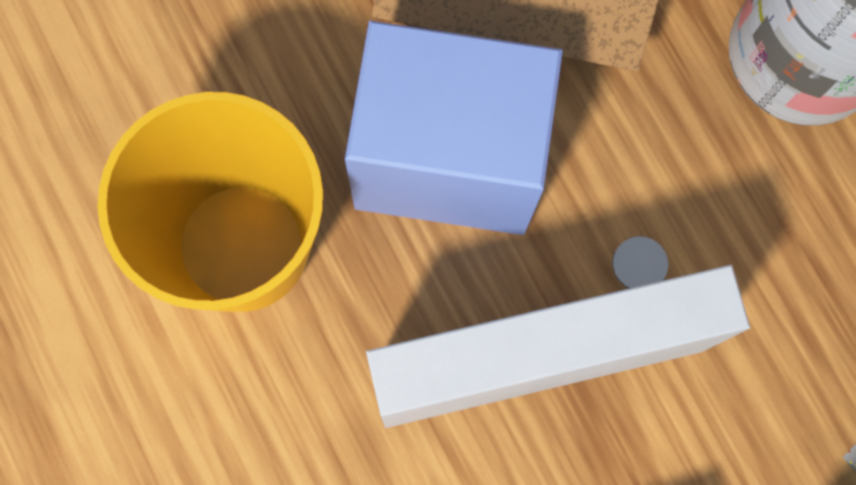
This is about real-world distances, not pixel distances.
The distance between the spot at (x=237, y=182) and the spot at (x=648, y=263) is 17 centimetres.
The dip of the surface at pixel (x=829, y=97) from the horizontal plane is 90°.
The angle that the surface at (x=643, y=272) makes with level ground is 0°.
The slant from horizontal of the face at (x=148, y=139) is 81°.
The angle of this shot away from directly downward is 12°.
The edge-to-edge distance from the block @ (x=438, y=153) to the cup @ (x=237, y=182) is 1 centimetre.
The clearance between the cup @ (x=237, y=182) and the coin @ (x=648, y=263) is 12 centimetres.
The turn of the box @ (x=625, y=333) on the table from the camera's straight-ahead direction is 73°.
